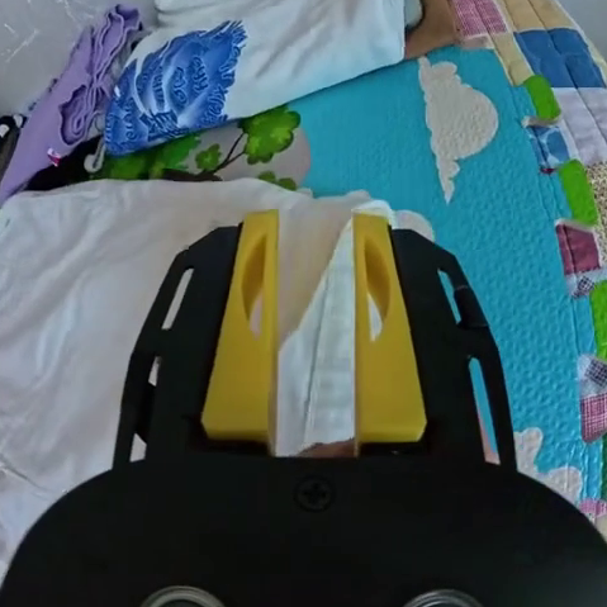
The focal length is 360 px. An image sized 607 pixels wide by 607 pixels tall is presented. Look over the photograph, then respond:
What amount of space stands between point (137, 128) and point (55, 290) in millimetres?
214

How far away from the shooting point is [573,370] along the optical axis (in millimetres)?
170

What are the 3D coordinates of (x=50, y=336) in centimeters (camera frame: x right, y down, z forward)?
(-28.3, 5.1, 34.9)

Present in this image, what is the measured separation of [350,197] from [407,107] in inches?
3.64

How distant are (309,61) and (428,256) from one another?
259mm

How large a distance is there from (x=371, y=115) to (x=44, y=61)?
80.7cm

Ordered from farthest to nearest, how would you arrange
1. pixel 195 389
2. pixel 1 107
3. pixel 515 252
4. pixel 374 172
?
pixel 1 107 > pixel 374 172 > pixel 515 252 > pixel 195 389

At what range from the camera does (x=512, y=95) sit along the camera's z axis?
212 millimetres

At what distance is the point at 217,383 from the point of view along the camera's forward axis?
72 mm

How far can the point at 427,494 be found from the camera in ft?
0.17

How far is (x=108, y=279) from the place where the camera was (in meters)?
0.33

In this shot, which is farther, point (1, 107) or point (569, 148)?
point (1, 107)

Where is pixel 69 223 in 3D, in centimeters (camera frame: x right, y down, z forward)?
(-28.9, -8.4, 37.6)

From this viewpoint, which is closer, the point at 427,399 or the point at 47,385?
the point at 427,399

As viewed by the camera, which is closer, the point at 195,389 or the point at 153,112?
the point at 195,389

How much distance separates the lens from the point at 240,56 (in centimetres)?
28.4

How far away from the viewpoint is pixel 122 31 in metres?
0.38

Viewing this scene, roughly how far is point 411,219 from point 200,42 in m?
0.30

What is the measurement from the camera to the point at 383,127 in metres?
0.26

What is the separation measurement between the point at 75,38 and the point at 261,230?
79.8cm

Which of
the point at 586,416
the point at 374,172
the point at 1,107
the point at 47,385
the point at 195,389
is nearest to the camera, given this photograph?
the point at 195,389

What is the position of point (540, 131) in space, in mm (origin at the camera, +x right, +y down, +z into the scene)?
(172, -115, 200)

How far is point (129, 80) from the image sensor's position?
35.0 cm
